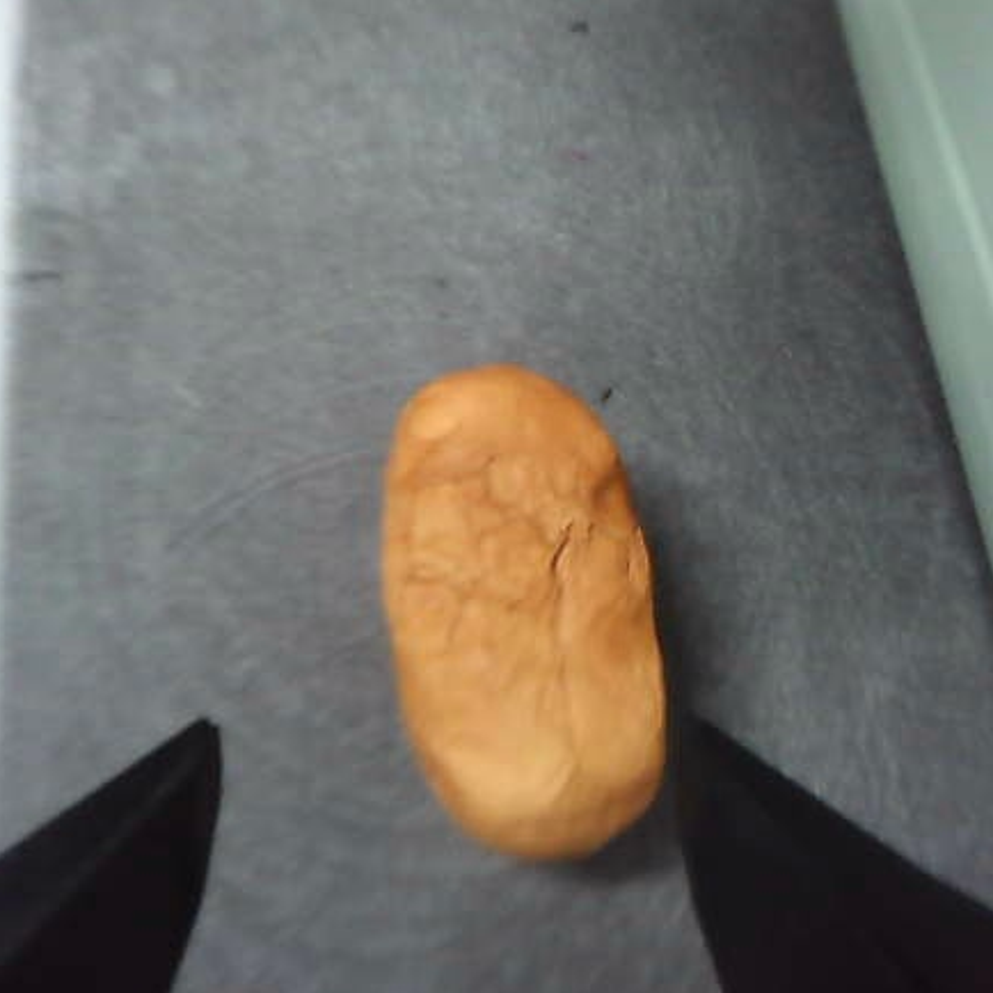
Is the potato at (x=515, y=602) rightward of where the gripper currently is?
Yes
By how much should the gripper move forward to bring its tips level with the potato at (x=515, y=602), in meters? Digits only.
0.059
